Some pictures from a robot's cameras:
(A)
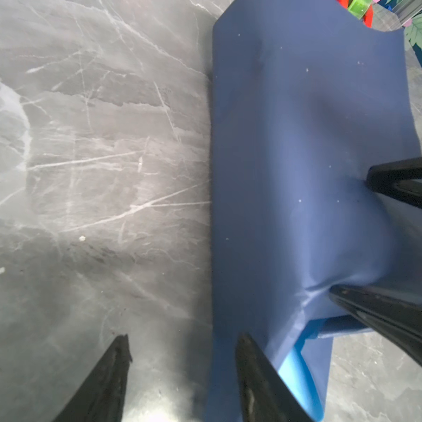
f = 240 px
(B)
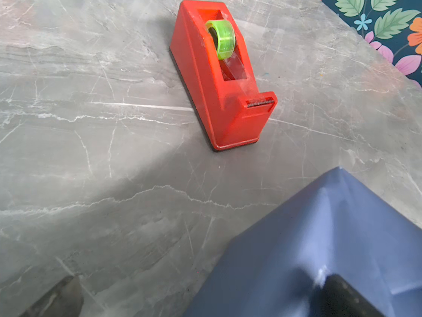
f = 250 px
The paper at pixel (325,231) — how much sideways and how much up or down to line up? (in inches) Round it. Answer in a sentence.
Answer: 2 inches right and 0 inches up should do it.
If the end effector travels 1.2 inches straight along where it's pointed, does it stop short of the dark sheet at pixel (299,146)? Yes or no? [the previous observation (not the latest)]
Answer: Yes.
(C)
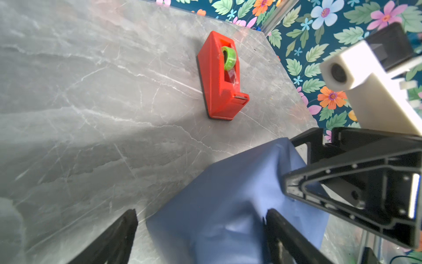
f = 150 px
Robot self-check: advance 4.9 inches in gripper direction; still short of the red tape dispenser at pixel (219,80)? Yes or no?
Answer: Yes.
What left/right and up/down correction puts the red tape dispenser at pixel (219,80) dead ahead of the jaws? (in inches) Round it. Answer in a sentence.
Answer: You'd go 1 inch right and 2 inches up.
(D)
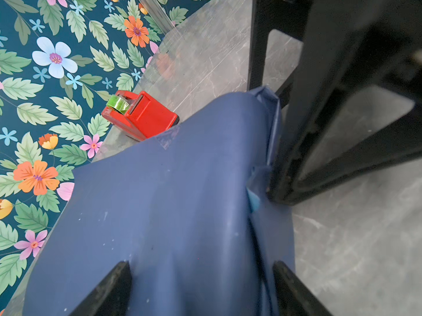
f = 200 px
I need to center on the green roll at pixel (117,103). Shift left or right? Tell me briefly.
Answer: Left, as far as I can tell.
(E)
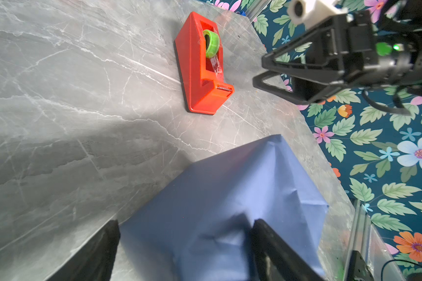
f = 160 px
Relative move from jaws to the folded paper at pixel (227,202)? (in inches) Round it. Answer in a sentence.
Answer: I'd say 1 inch right, 0 inches up and 0 inches forward.
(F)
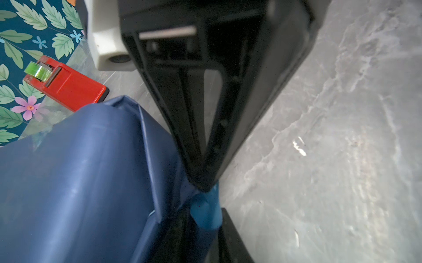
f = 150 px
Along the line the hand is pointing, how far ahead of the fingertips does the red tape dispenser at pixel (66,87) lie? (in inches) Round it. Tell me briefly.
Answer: The red tape dispenser at pixel (66,87): 6 inches.
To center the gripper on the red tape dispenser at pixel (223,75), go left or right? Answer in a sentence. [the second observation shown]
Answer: I'm going with right.
